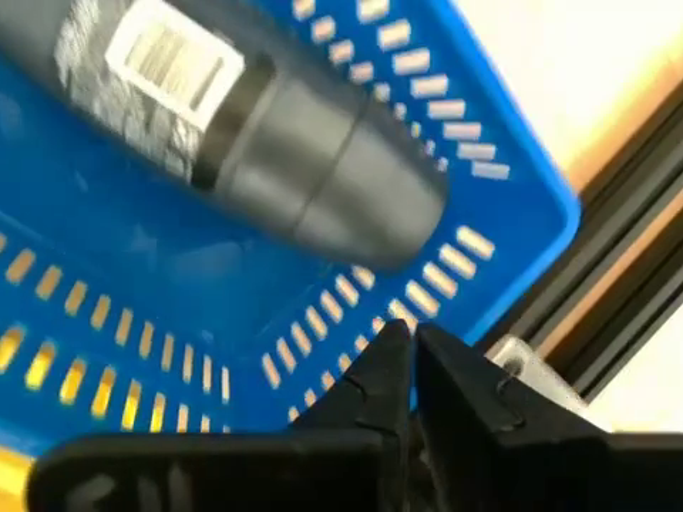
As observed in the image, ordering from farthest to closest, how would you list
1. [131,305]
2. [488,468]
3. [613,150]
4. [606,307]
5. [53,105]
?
1. [606,307]
2. [613,150]
3. [131,305]
4. [53,105]
5. [488,468]

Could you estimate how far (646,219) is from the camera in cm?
19.8

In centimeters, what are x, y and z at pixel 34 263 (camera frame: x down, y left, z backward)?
(0.2, 8.3, -12.9)

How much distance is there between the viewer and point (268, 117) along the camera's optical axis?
0.108 m

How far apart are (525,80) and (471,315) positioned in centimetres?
9.8

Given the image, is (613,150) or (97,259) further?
(613,150)

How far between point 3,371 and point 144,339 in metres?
0.040

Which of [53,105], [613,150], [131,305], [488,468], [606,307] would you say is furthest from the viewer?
[606,307]

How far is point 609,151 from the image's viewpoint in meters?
0.194

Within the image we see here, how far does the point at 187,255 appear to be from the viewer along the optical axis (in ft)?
0.486

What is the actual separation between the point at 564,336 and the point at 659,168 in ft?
0.282

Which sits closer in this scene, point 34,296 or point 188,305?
point 34,296

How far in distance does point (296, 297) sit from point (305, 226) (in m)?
0.048

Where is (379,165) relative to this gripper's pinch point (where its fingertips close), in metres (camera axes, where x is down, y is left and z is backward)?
(-0.042, 0.007, -0.011)

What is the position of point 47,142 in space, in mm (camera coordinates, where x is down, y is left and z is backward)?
(-30, 77, -125)

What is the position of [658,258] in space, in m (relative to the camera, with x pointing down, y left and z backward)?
(0.001, -0.150, -0.212)

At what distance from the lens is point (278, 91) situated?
107 mm

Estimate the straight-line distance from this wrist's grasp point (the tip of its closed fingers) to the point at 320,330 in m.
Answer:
0.054

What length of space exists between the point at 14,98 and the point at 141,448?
11.8cm

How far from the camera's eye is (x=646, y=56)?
18.4 centimetres

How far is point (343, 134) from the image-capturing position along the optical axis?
11.4cm

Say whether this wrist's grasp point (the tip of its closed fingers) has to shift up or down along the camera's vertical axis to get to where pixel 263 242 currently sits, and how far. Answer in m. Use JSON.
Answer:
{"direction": "up", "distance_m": 0.023}

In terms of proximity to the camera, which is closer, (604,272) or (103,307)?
(103,307)

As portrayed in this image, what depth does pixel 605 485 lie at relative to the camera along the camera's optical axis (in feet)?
0.118

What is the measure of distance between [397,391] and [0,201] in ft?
0.388

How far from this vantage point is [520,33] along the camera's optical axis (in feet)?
0.531

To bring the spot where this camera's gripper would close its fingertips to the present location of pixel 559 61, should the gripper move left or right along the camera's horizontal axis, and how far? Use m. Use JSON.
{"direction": "right", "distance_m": 0.066}
